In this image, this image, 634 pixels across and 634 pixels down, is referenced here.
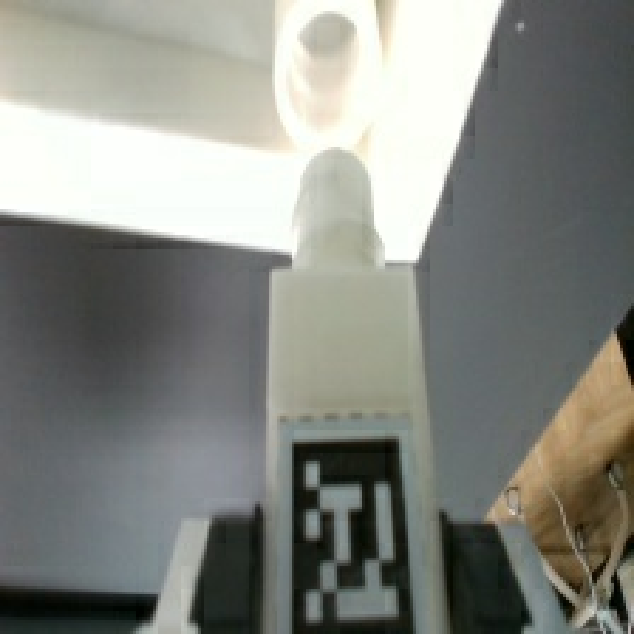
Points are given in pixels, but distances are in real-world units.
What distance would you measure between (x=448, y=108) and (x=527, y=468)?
6.909 feet

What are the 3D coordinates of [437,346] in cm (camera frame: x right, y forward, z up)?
(6.7, 25.7, -1.1)

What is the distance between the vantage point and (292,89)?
0.14 meters

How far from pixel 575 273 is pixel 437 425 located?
0.335 ft

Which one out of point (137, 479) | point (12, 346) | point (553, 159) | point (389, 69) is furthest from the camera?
point (137, 479)

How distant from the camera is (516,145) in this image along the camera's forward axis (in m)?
0.19

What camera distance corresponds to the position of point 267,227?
0.528 feet

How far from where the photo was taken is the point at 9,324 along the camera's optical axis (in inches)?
8.66

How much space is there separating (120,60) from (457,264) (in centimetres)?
15.8

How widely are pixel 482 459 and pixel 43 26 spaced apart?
0.30 metres

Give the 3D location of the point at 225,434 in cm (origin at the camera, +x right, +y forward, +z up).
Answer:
(-6.2, 28.5, -4.4)

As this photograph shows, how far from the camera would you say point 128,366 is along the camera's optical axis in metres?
0.24

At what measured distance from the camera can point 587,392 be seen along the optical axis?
176.7cm

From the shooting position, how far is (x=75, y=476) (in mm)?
295

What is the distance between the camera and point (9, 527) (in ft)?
1.06

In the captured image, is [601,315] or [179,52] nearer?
[179,52]

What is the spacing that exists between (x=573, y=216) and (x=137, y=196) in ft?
0.63

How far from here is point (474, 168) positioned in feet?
0.64

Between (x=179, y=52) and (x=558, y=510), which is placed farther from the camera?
(x=558, y=510)

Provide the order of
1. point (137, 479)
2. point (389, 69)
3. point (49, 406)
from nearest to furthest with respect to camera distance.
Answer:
point (389, 69)
point (49, 406)
point (137, 479)

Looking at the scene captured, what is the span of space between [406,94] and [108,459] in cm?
23.9

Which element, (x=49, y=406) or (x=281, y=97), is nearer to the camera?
(x=281, y=97)

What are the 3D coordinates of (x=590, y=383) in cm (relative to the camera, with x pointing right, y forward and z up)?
(104.2, 174.2, -15.6)
